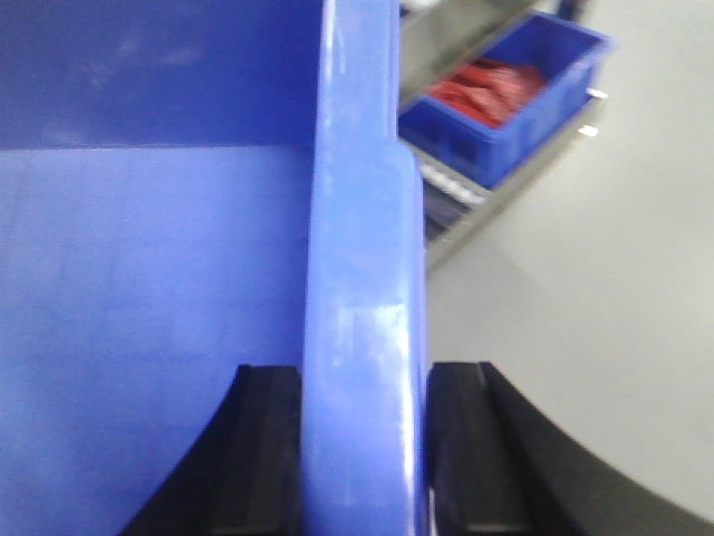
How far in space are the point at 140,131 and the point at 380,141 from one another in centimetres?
21.7

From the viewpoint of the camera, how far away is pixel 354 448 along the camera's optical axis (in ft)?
0.32

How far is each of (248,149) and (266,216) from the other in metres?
0.04

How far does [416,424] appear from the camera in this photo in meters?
0.10

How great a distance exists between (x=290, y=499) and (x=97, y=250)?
10.04 inches

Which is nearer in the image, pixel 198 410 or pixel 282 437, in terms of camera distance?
pixel 282 437

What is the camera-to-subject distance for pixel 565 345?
1.07m

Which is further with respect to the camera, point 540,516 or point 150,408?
point 150,408

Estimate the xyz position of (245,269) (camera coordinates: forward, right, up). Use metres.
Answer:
(0.300, -0.060, -0.011)

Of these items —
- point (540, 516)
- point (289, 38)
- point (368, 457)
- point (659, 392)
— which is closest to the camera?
point (540, 516)

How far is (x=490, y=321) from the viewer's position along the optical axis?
139.8 cm

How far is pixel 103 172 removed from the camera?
12.47 inches

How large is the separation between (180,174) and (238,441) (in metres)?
0.23

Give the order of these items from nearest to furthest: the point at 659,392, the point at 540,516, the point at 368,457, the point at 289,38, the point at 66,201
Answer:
the point at 540,516
the point at 368,457
the point at 289,38
the point at 66,201
the point at 659,392

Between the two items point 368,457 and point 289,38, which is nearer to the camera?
point 368,457

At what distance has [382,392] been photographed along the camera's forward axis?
0.10m

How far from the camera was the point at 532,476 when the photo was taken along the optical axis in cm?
7.6

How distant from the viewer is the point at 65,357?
0.28 metres

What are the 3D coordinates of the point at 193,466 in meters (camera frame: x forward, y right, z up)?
(0.084, -0.025, -0.033)

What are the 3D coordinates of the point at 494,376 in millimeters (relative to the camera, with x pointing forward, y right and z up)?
(105, 26, -24)

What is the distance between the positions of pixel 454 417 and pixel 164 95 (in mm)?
242

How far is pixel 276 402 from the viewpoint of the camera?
9.9cm

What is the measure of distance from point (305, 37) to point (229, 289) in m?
0.13
